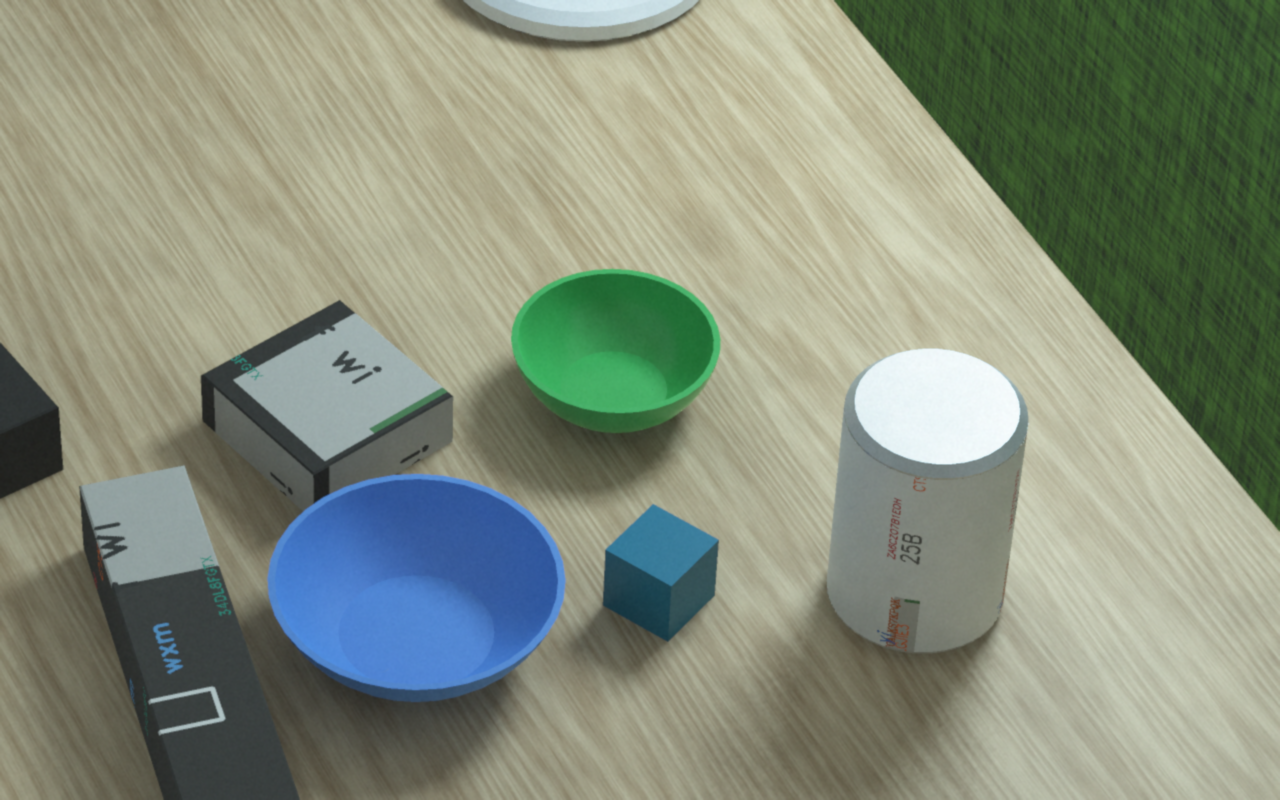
Question: The block at pixel 660,572 — depth? Tell me briefly.
Answer: 5.9 feet from the camera.

Question: The can at pixel 926,500 is how far from the camera? Tell me briefly.
Answer: 5.8 feet from the camera.

Question: What is the distance between the camera and the bowl at pixel 615,348? Tell me briefly.
Answer: 6.4 feet.

Question: How much distance separates the camera from point 215,614? Tell me briefly.
Answer: About 5.8 feet from the camera.

Question: Depth of point 335,483 from the viewer? Tell me briefly.
Answer: About 6.1 feet.

